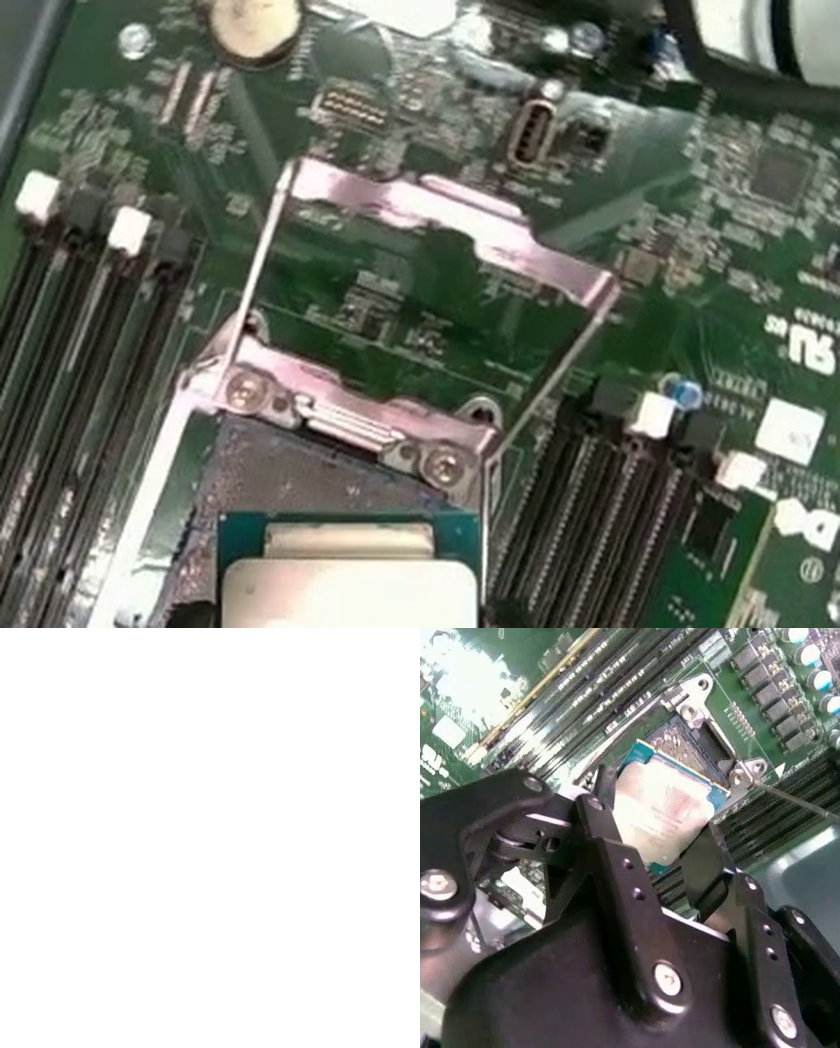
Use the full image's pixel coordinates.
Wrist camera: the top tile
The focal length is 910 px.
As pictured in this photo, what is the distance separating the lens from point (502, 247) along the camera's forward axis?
0.16m

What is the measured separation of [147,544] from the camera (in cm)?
20.2

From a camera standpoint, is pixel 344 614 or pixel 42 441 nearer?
pixel 344 614

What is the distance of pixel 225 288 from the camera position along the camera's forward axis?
7.98 inches

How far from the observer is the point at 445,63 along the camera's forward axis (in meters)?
0.21

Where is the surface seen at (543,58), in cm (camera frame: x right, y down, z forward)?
(2.8, -5.8, 20.9)

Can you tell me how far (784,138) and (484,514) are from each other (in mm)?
110

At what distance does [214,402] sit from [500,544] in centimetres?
7.2

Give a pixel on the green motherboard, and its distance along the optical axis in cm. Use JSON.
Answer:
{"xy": [759, 186], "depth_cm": 21.6}

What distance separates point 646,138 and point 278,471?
112mm

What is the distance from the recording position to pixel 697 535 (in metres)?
0.20

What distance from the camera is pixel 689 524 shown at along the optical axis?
209mm

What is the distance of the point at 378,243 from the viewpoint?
0.677ft

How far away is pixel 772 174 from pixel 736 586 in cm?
9.2

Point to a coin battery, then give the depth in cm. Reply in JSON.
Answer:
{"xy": [250, 14], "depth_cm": 19.4}

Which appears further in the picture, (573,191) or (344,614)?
(573,191)

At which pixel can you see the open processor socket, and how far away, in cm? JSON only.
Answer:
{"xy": [312, 446], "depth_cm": 20.2}

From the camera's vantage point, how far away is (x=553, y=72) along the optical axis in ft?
0.69

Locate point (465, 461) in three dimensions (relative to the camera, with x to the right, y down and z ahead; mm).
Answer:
(10, 32, 204)
